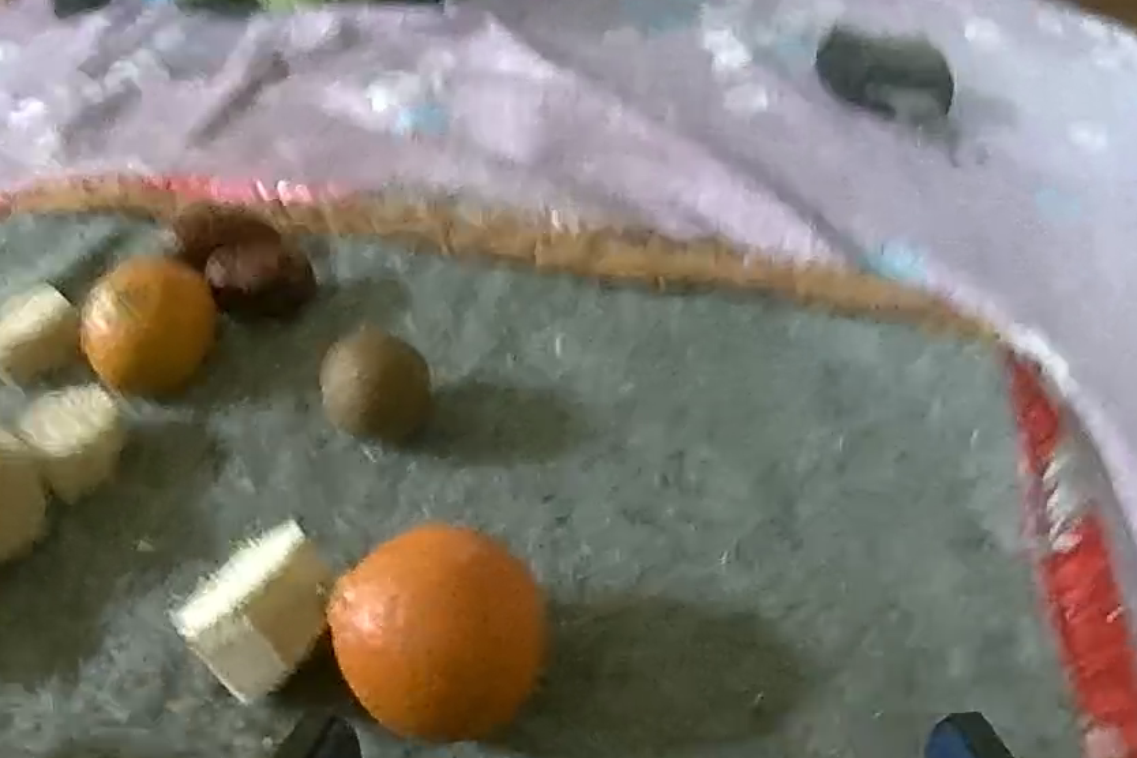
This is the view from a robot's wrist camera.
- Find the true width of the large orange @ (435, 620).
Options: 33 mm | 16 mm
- 33 mm
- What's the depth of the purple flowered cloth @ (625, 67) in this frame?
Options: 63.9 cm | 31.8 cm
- 31.8 cm
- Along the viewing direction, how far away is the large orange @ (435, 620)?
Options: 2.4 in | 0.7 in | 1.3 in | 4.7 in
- 4.7 in
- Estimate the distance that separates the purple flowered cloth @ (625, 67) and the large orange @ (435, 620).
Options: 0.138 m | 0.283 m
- 0.283 m
